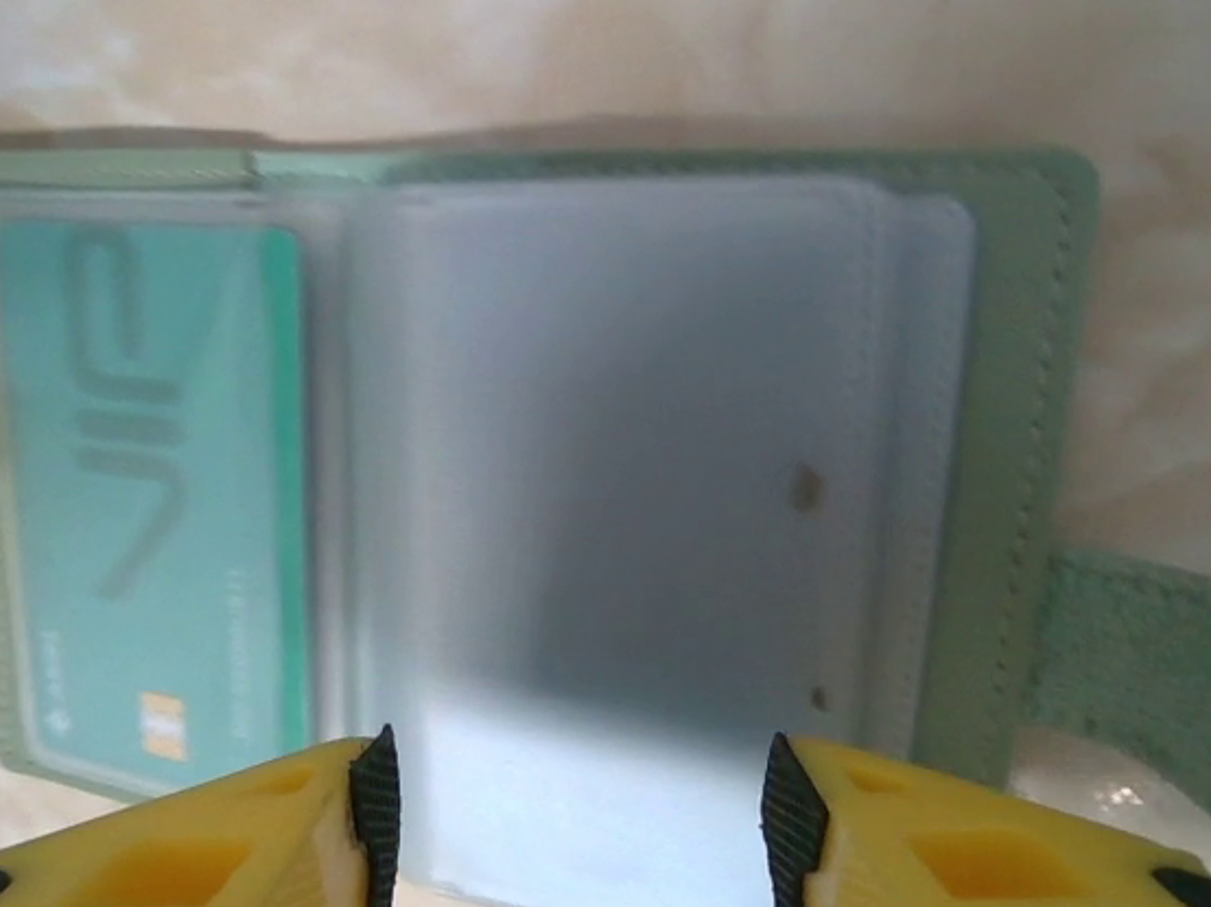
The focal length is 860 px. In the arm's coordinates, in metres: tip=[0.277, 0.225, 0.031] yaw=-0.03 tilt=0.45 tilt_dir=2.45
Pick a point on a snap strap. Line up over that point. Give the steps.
Snap strap: pixel (1166, 667)
Going straight down, the gripper lands at: (630, 707)
Gap right in the picture ≈ 0.059 m
Gap up in the picture ≈ 0.012 m
Picture right, in the arm's axes = (cos(yaw), sin(yaw)) = (cos(-0.03), sin(-0.03)) = (1.000, -0.030)
Picture up, in the arm's axes = (-sin(yaw), cos(yaw)) = (0.030, 1.000)
Move = gap right × picture right + gap up × picture up = 0.059 × (1.000, -0.030) + 0.012 × (0.030, 1.000) = (0.059, 0.010) m
New position = tip + move = (0.277, 0.225) + (0.059, 0.010) = (0.336, 0.235) m
Length of the move = √(0.059² + 0.010²) = 0.060 m
Lined up already (within 0.02 m)? 0.060 ≥ 0.02, so no
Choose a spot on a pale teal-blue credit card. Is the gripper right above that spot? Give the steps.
Pale teal-blue credit card: pixel (140, 514)
Going straight down, the gripper lands at: (630, 707)
Gap right in the picture ≈ -0.077 m
Gap up in the picture ≈ 0.020 m
Picture right, in the arm's axes = (cos(yaw), sin(yaw)) = (cos(-0.03), sin(-0.03)) = (1.000, -0.030)
Picture up, in the arm's axes = (-sin(yaw), cos(yaw)) = (0.030, 1.000)
Move = gap right × picture right + gap up × picture up = -0.077 × (1.000, -0.030) + 0.020 × (0.030, 1.000) = (-0.076, 0.022) m
New position = tip + move = (0.277, 0.225) + (-0.076, 0.022) = (0.201, 0.247) m
Length of the move = √((-0.076)² + 0.022²) = 0.079 m
Lined up (within 0.02 m)? 0.079 ≥ 0.02, so no
